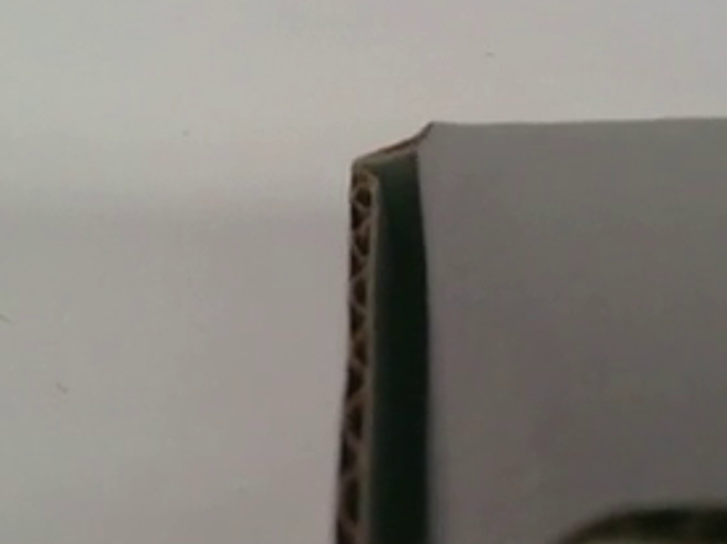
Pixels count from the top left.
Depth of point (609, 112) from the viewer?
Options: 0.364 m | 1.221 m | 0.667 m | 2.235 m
0.364 m
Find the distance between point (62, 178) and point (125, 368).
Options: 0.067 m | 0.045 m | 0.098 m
0.067 m
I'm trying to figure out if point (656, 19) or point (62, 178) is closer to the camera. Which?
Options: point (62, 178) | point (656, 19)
point (62, 178)
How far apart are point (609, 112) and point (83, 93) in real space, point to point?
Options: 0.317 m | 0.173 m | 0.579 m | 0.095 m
0.173 m
